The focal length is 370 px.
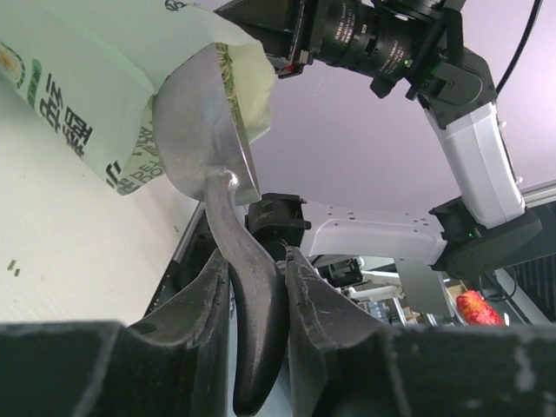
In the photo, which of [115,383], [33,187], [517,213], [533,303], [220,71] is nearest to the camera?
[115,383]

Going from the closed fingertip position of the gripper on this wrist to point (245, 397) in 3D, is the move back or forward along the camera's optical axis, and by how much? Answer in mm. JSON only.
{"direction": "back", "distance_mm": 53}

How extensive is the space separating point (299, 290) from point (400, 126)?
706 millimetres

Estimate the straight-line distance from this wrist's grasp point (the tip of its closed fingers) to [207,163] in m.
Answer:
0.045

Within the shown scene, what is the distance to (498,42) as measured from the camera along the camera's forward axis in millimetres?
668

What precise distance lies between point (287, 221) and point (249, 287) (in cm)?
34.2

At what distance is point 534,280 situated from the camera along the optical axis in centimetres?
365.2

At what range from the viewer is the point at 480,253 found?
19.00 inches

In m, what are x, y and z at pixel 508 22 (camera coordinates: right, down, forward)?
(0.396, -0.321, 0.652)

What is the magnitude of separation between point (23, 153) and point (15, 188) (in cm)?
3.3

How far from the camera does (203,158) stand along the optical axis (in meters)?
0.158

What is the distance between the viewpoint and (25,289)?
0.239 meters

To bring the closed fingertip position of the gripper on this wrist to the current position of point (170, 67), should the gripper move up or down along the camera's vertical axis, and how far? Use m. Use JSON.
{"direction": "up", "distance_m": 0.078}

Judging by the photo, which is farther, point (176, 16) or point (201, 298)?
point (176, 16)

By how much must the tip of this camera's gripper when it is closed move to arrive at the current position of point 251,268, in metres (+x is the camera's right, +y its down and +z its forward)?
(-0.002, 0.001, -0.027)

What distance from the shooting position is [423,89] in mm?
367

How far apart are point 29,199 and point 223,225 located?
8.13 inches

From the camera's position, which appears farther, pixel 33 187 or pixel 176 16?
pixel 33 187

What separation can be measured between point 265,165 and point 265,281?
683 millimetres

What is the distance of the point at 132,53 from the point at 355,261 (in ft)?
4.441

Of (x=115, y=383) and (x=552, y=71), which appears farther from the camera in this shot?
(x=552, y=71)

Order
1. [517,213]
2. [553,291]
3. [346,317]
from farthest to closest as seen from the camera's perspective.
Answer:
1. [553,291]
2. [517,213]
3. [346,317]

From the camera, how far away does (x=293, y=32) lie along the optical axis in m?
0.291

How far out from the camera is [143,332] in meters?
0.068

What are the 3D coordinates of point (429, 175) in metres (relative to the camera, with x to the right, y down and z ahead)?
(0.318, -0.068, 0.794)

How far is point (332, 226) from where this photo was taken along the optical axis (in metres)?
0.475

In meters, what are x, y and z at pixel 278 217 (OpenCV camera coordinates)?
(0.000, 0.011, 0.461)
